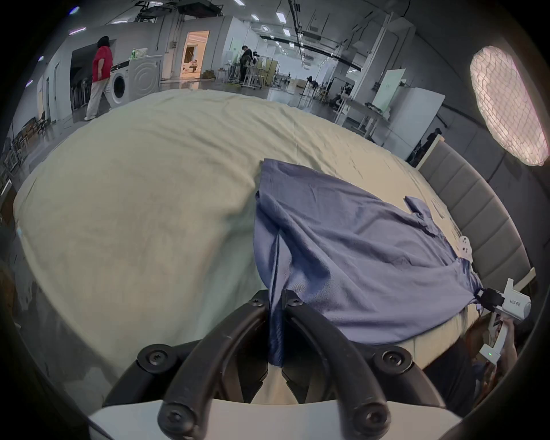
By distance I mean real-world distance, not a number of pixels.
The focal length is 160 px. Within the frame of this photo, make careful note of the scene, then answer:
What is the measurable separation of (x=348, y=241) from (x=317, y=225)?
0.048 meters

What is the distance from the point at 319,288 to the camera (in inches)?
5.42

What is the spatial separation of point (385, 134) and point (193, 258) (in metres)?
4.229

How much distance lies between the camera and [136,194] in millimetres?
177

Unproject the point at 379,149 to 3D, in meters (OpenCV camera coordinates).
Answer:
(0.624, -0.426, 0.794)

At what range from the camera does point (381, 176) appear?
0.477 m

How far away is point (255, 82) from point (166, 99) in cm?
560.0

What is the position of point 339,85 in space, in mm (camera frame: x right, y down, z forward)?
(2489, -5294, 4615)

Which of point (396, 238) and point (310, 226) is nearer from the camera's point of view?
point (310, 226)

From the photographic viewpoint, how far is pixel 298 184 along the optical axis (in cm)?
26.0

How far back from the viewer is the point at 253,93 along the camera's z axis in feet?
11.183

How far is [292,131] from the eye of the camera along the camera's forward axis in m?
0.468

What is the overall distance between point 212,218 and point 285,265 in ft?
0.348

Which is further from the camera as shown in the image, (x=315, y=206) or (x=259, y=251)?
(x=315, y=206)

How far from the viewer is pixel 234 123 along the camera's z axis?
39.7cm

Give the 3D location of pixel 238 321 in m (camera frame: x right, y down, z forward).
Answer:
(-0.018, 0.049, 0.069)

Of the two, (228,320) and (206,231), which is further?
(206,231)

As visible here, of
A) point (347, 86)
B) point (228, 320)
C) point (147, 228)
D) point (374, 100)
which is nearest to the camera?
point (228, 320)

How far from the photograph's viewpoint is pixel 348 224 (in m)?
0.230

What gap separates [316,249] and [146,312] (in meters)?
0.181

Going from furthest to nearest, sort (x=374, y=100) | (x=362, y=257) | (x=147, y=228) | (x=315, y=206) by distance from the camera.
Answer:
(x=374, y=100) → (x=315, y=206) → (x=362, y=257) → (x=147, y=228)

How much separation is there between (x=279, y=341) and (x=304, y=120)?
76.0 cm

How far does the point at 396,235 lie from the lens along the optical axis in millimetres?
247
